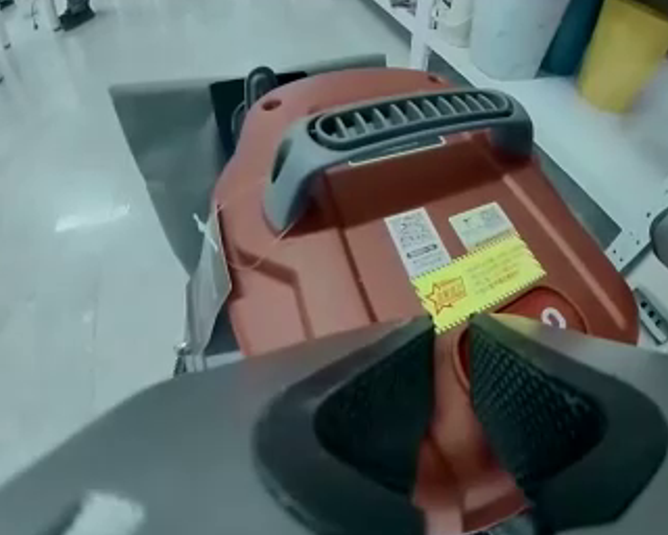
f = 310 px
**Need depth of the yellow label @ <479, 274> from the camera.**
approximately 12.7 cm

**Along the optical axis, what's the offset from the point at <228, 241> to the point at <485, 3>?**
approximately 35.3 cm

**Is the point at <309, 124> in front of the point at <426, 67>, as seen from the camera?**
yes

**Pick the nearer of the point at <648, 331> and the point at <598, 329>.**
the point at <598, 329>

**Compute the depth of the point at <556, 17> in camera coordinates.**
approximately 44.9 cm

